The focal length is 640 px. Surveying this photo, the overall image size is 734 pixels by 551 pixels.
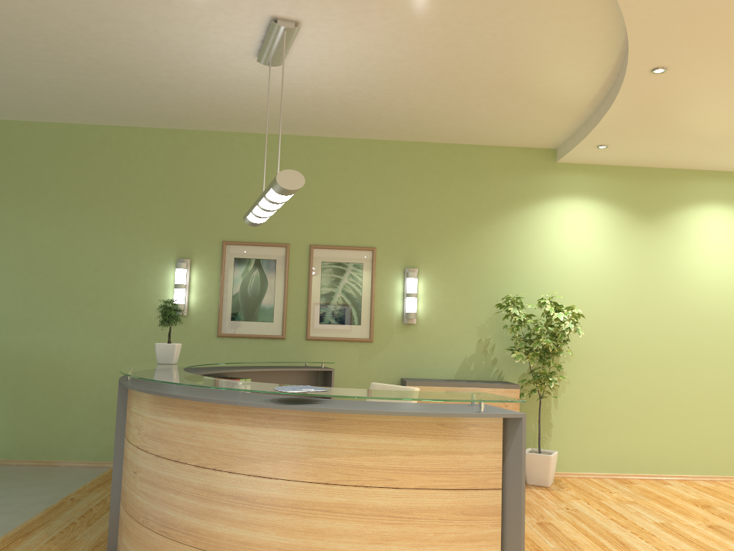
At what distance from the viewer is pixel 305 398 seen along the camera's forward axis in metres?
3.25

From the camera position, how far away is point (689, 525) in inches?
198

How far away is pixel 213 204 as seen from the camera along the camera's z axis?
6.67 m

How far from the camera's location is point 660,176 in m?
6.99

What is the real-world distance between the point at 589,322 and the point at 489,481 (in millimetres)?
4317

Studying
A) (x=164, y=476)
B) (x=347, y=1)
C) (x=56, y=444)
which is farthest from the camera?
(x=56, y=444)

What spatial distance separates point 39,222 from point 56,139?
89 cm

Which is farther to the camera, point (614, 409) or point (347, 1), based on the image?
point (614, 409)

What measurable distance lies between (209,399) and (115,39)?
3026 mm

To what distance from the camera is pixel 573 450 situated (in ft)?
21.9

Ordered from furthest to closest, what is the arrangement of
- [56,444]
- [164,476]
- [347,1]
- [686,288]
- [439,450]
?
[686,288], [56,444], [347,1], [164,476], [439,450]

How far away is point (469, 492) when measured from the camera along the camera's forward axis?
114 inches

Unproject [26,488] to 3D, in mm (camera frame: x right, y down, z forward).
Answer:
(-2907, 1819, 5421)

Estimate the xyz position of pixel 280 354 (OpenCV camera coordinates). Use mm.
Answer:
(-893, 819, 6569)

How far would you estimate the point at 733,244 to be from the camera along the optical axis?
6.98 metres

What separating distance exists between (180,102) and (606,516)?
17.1 feet

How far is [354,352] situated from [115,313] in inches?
97.8

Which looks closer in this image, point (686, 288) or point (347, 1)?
point (347, 1)

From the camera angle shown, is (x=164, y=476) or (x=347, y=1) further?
(x=347, y=1)

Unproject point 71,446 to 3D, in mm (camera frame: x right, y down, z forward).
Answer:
(-2960, 1711, 6363)

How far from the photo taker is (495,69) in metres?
4.95

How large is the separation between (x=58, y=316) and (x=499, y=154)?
4.91 meters

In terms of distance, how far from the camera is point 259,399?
3.10 metres
